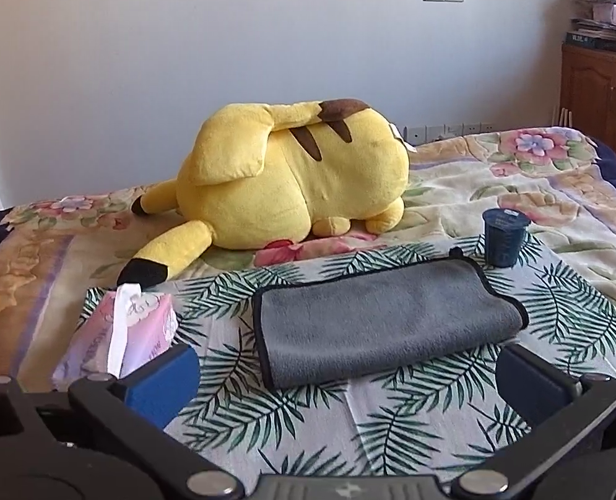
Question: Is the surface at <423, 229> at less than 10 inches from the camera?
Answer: no

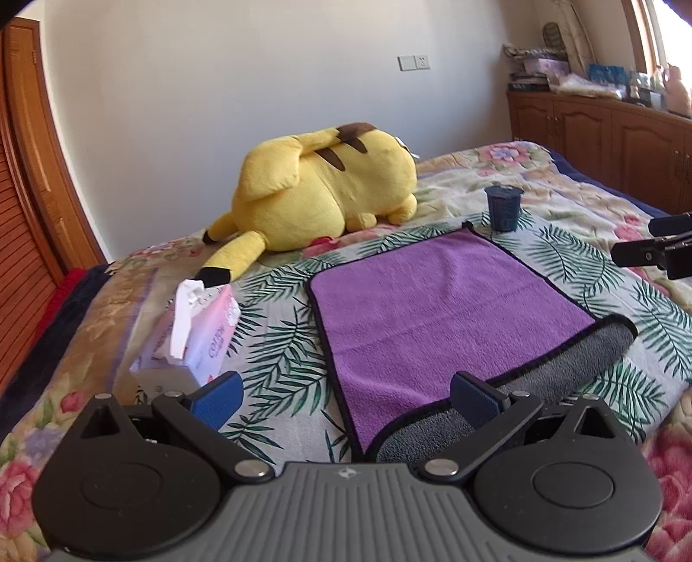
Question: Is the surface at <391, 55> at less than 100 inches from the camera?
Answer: yes

